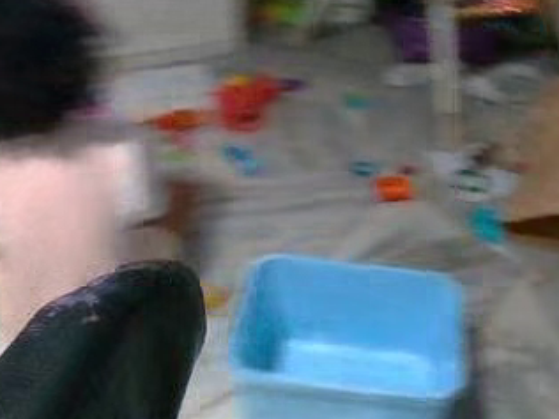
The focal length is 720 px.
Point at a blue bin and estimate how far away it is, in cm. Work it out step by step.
Location: (347, 400)
Endpoints: (231, 344), (467, 372)
Apparent size = √((467 − 231)² + (372 − 344)²) = 238 px
Physical size ≈ 30.7 cm
Distance = focal length × physical size / apparent size = 720 × 30.7 / 238 = 92.9 cm
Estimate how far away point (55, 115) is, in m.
0.90
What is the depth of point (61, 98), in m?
0.89
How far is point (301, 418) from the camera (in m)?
0.97
